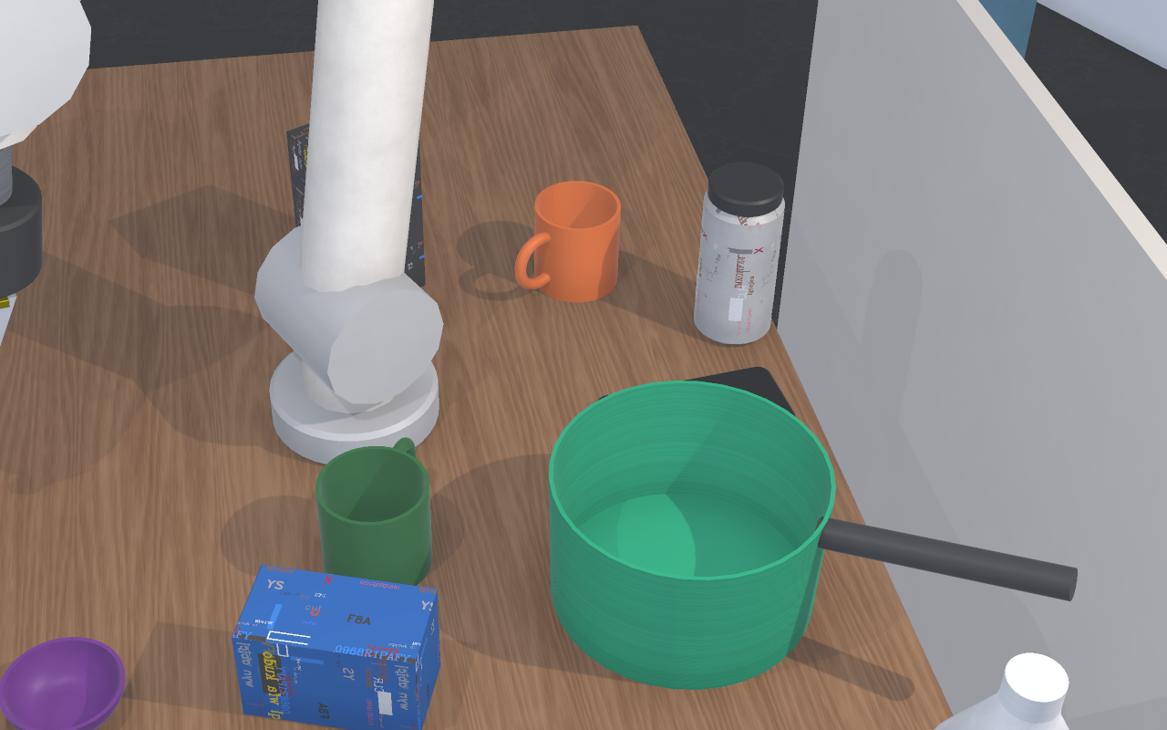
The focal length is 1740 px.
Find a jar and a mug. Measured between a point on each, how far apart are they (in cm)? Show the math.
Jar: pixel (738, 253), depth: about 143.3 cm
Mug: pixel (573, 251), depth: about 150.8 cm
Offset across the image: about 13.7 cm
Depth offset = 150.8 - 143.3 = 7.5 cm
Straight-line distance = sqrt(offset across the image^2 + depth offset^2) = sqrt(13.7^2 + 7.5^2) = 15.6 cm
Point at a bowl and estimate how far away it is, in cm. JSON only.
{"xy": [63, 685], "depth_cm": 119.7}
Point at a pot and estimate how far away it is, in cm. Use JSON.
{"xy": [712, 517], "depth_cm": 133.7}
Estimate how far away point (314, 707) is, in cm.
117.0
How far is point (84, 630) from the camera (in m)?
1.240
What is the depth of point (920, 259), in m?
1.747
